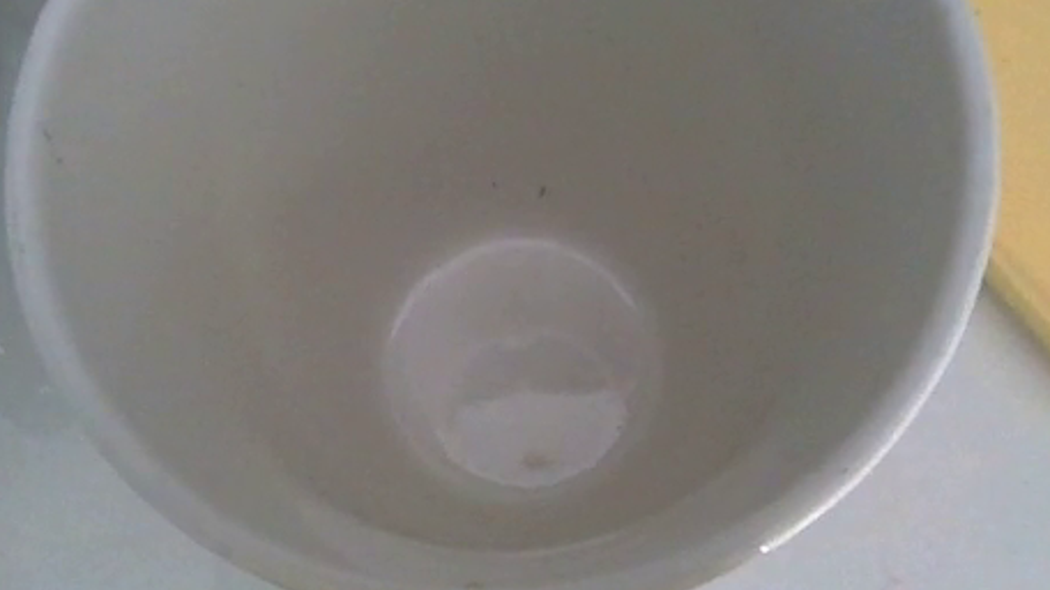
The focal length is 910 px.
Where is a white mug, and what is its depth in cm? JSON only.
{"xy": [503, 146], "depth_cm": 13.3}
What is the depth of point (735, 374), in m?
0.114
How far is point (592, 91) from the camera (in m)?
0.120
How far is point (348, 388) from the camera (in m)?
0.133
